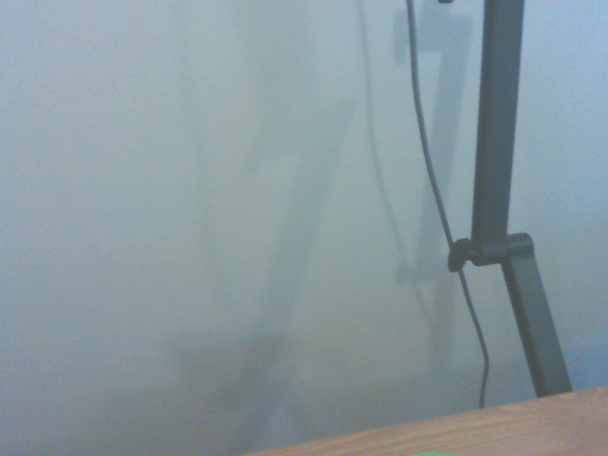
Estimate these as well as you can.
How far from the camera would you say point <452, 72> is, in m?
0.576 m
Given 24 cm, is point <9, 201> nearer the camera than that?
no
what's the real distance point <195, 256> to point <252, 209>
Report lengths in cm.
8.2 cm
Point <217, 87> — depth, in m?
0.528 m
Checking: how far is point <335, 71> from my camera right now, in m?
0.548 m
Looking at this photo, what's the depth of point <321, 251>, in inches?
26.0 in
